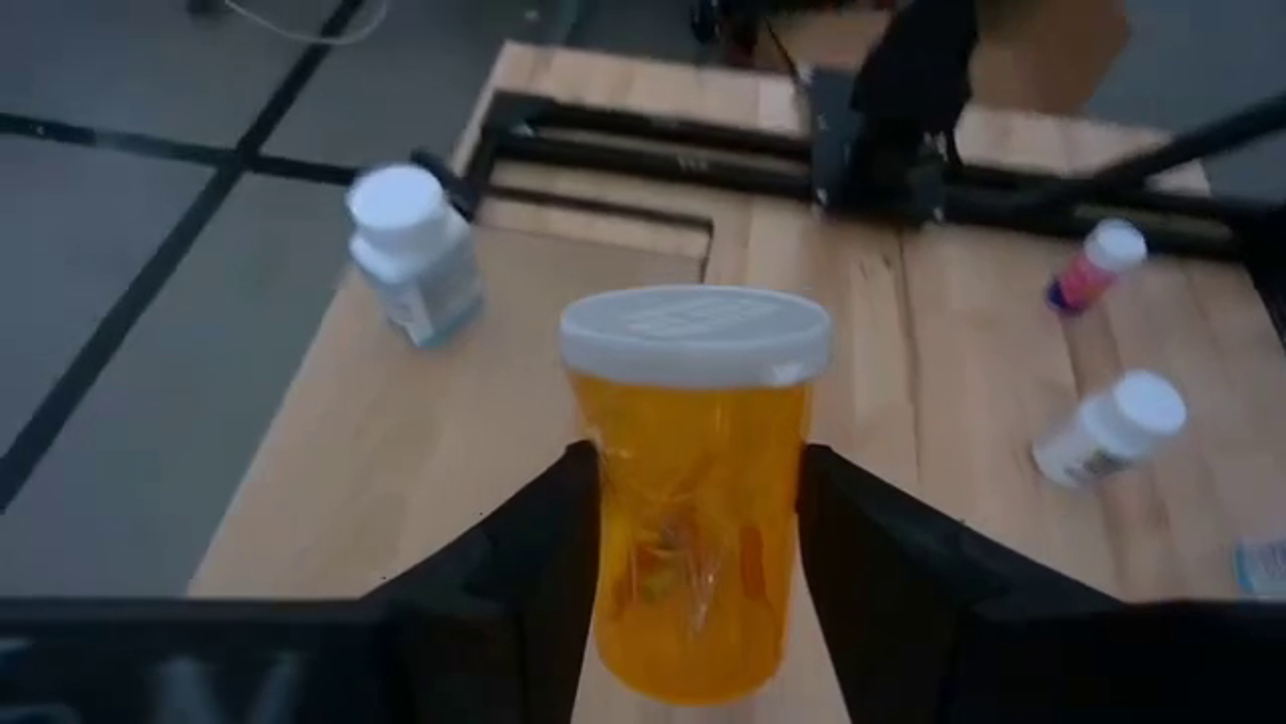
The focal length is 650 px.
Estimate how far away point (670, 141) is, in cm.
64.6
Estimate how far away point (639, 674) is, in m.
0.104
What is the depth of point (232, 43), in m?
2.157
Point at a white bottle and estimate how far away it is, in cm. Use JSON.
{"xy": [412, 252], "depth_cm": 28.8}
